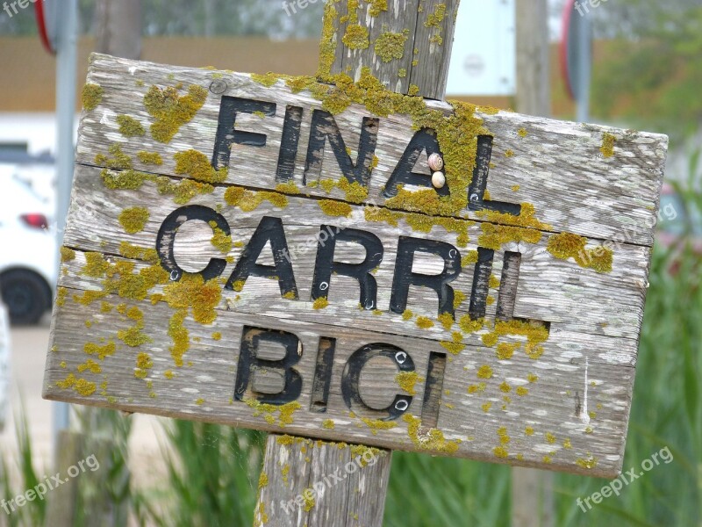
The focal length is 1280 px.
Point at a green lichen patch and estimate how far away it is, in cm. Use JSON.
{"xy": [580, 252], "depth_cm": 102.7}
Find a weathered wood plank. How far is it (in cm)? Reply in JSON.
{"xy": [325, 328], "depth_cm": 101.5}
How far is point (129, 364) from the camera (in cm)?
101.0
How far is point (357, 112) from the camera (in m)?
1.025
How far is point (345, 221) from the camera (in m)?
1.017
